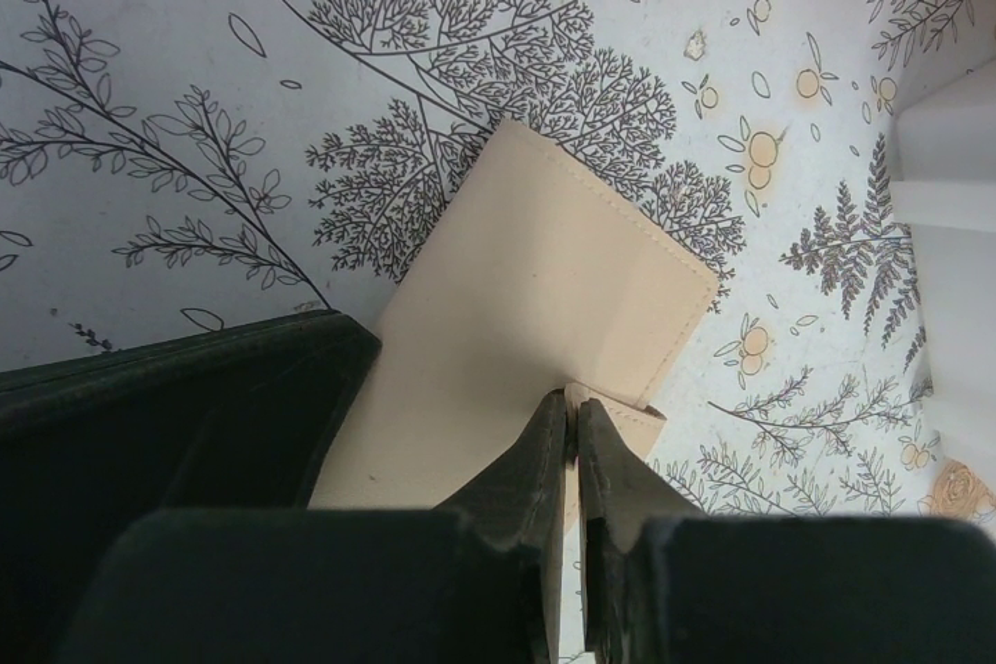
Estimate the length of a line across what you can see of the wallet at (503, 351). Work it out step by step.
Actual size ≈ 7.6 cm
Edge pixels: (389, 304), (649, 411)
Size in pixels = √((649 - 389)² + (411 - 304)²) = 281 px
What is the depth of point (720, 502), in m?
0.208
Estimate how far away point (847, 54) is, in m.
0.180
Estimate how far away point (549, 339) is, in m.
0.152
